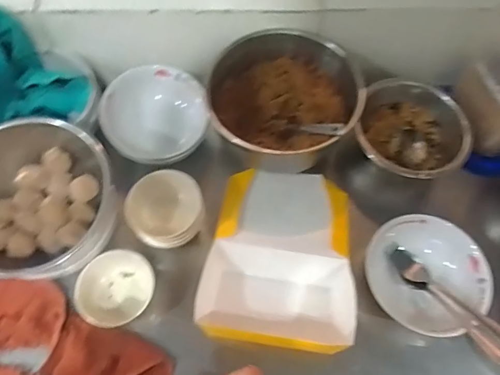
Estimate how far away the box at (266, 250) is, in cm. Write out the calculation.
Edges: (275, 172), (275, 346)
True size ~ 23.4 cm
Size in the image = 346 - 172 = 174 px
Focal length ~ 410 px
Distance from the camera = focal length * true size / size in the image = 410 * 23.4 / 174 = 55.1 cm
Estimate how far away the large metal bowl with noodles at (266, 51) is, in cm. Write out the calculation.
Edges: (206, 94), (366, 94)
True size ~ 23.7 cm
Size in the image = 366 - 206 = 160 px
Distance from the camera = focal length * true size / size in the image = 410 * 23.7 / 160 = 60.7 cm
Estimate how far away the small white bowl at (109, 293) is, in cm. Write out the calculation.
Edges: (74, 288), (154, 288)
True size ~ 10.5 cm
Size in the image = 154 - 74 = 80 px
Distance from the camera = focal length * true size / size in the image = 410 * 10.5 / 80 = 53.8 cm
